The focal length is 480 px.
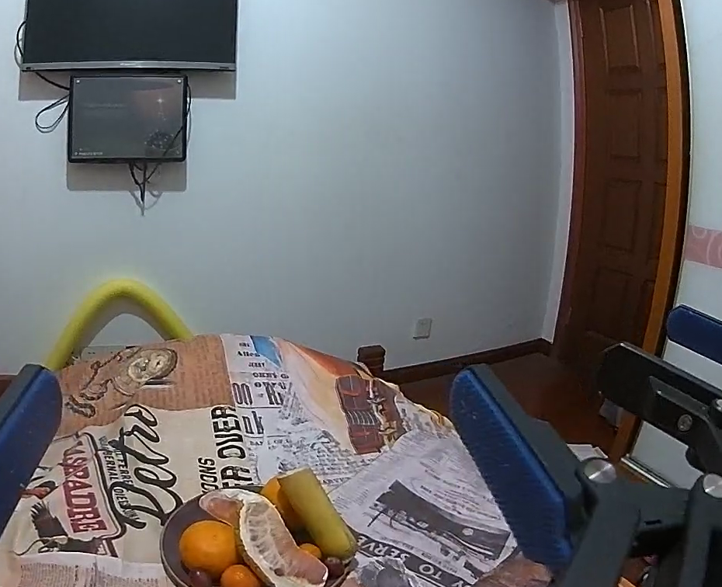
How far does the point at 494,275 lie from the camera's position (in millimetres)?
2303

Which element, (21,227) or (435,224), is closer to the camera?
(21,227)

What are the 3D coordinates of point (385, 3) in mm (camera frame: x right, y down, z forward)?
(149, -1156, 1687)

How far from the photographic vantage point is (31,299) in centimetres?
137.5

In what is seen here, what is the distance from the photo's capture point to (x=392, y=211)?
6.345 feet

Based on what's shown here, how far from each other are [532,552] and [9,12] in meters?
1.83

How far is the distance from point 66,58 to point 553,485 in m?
1.63

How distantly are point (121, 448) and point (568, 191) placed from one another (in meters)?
2.37

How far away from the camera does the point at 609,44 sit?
6.184 feet

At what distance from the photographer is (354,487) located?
57.5cm

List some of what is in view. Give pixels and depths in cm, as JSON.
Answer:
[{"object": "brown plate", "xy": [180, 576], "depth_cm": 38.0}, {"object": "yellow-green banana", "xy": [320, 510], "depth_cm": 43.8}]

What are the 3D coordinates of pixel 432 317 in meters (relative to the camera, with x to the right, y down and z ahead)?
(0.332, 0.115, 2.186)

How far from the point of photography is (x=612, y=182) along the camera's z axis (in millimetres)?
2058

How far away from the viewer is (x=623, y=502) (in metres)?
0.07

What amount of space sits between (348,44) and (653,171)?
4.786ft

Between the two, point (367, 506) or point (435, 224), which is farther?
point (435, 224)

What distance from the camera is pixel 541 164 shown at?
7.489 feet
